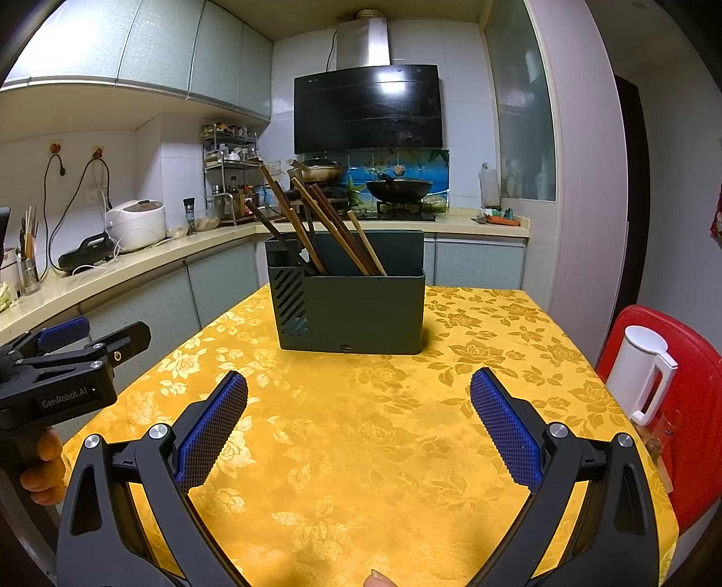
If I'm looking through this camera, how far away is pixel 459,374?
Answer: 32.9 cm.
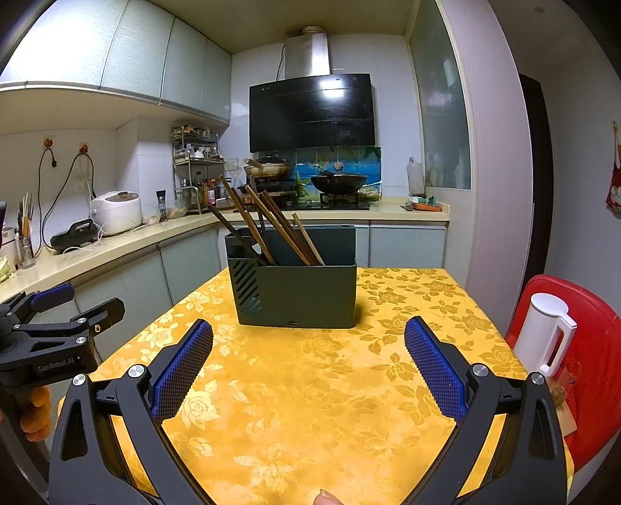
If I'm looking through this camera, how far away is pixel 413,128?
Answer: 135.3 cm.
